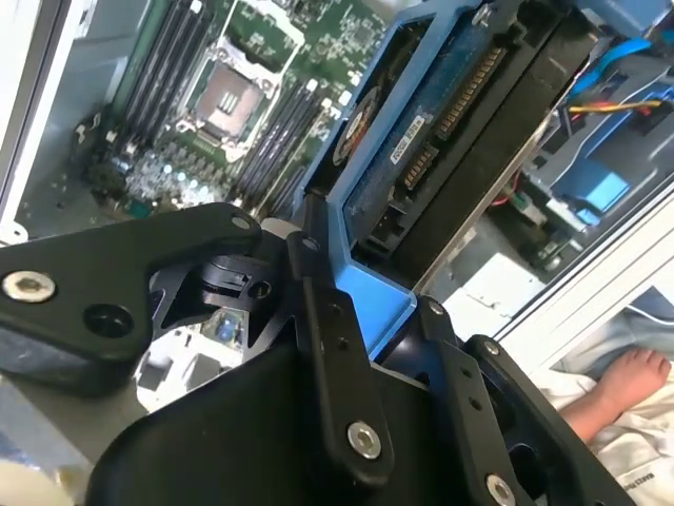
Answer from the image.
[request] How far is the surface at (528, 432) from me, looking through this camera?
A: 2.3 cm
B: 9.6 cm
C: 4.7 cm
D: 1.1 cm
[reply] B
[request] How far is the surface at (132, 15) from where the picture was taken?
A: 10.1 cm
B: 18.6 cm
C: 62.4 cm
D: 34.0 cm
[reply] D
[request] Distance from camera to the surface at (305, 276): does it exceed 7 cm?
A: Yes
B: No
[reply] A
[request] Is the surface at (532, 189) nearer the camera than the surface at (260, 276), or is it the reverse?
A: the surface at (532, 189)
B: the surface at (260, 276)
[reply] B
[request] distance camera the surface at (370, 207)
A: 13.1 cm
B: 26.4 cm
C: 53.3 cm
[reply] A
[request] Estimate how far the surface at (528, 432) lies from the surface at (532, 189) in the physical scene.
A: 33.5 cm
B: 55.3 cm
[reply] A
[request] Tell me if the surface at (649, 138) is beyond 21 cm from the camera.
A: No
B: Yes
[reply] B
